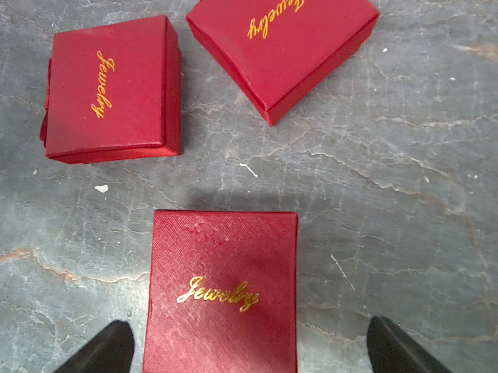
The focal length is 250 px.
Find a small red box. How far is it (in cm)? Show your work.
Position in the image: (112, 91)
Opposite edges: (46, 96), (179, 84)
Size in pixels = √((179 - 46)² + (96 - 84)²) = 134 px
Physical size ≈ 9.0 cm
Depth = focal length × physical size / size in pixels = 250 × 9.0 / 134 = 16.8 cm
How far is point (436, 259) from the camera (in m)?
0.155
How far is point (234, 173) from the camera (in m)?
0.182
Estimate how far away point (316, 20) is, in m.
0.148
